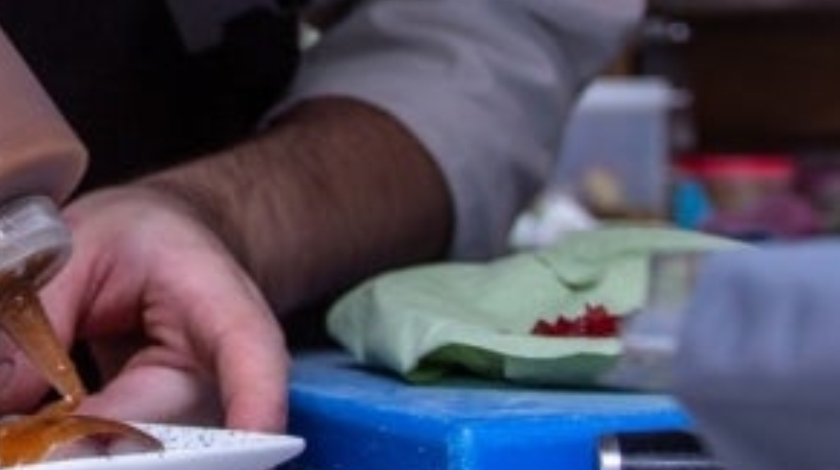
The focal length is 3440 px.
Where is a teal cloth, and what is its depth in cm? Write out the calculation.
Pixel: (506, 309)
Endpoints: (339, 344), (737, 243)
Span in pixels = sqrt((737 - 339)^2 + (344 - 243)^2) = 411 px
Actual span: about 13.1 cm
Distance = focal length * actual span / span in pixels = 3440 * 13.1 / 411 = 109.6 cm
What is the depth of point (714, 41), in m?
2.564
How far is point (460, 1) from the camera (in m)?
1.437
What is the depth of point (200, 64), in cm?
138.2
